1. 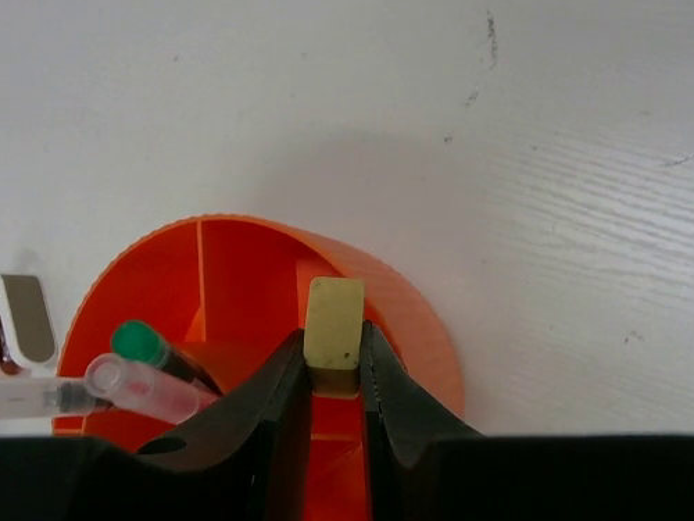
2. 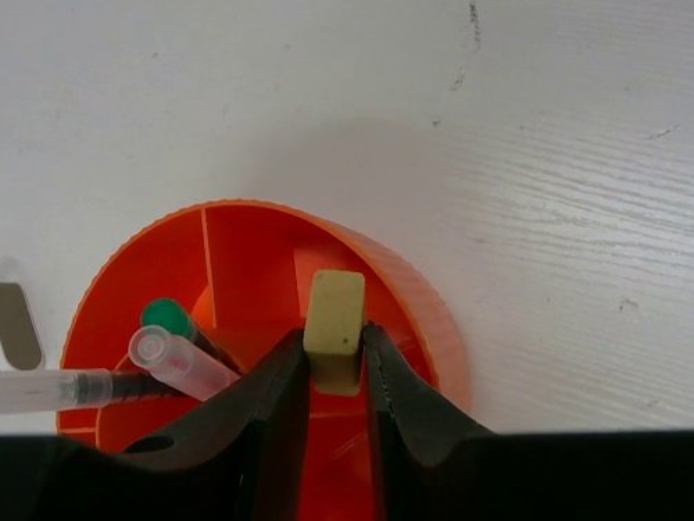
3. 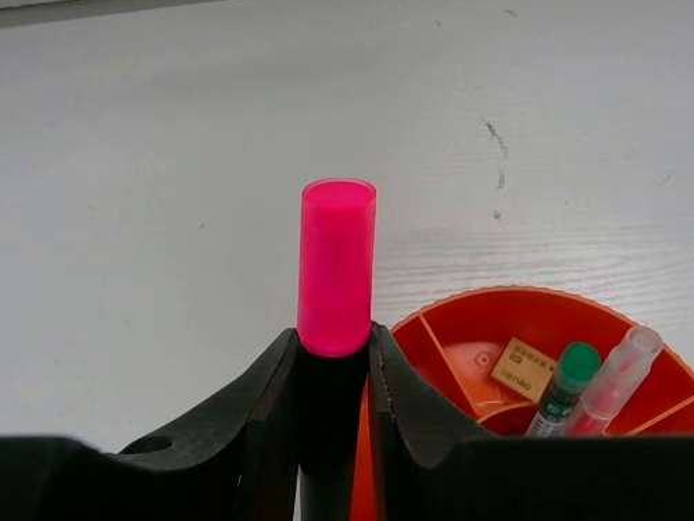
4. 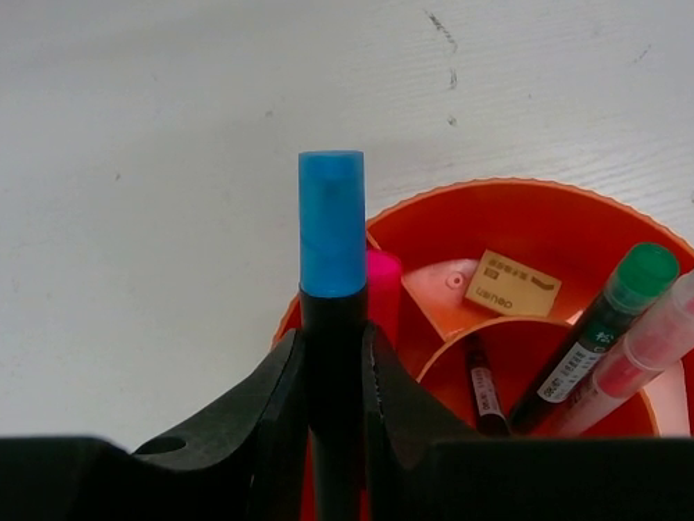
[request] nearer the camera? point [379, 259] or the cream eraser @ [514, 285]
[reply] Point [379, 259]
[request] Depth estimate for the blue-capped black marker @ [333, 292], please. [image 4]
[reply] Around 4.9 inches
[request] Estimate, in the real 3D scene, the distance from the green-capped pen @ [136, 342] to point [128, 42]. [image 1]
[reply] Around 11.1 inches
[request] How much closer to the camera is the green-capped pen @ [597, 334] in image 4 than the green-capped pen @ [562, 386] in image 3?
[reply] 1.2 inches
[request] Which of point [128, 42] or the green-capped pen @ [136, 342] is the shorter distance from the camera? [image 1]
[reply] The green-capped pen @ [136, 342]
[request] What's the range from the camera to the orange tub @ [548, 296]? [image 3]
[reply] Around 8.1 inches
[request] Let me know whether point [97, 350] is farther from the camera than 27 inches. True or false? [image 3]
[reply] False
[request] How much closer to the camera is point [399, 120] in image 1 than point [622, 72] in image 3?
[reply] 2.3 inches
